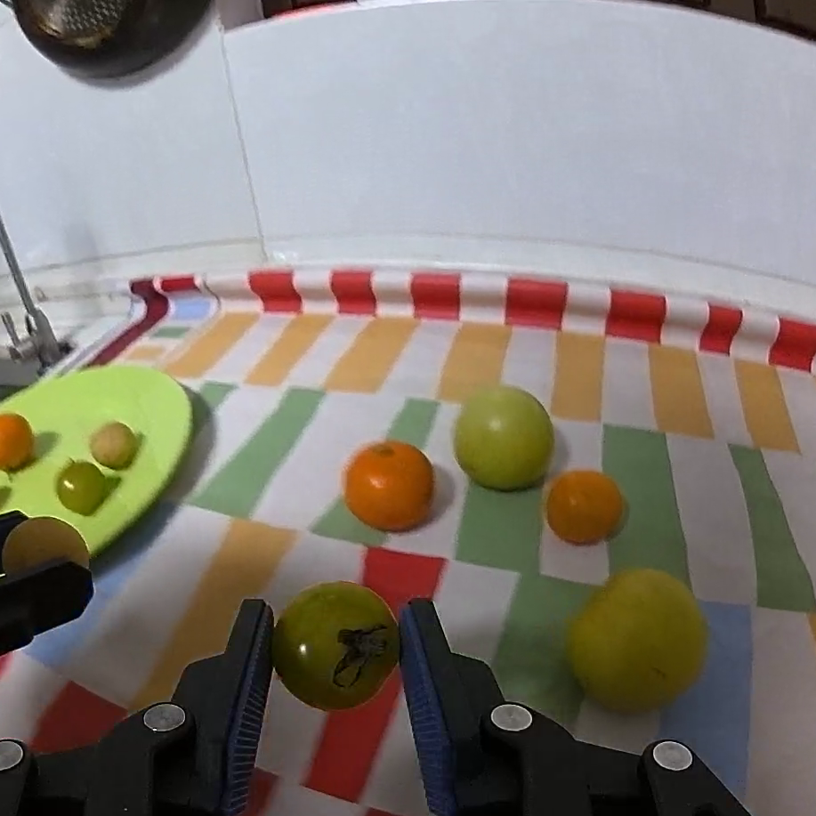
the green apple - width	4.9 cm
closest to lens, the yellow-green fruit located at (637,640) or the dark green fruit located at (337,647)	the dark green fruit
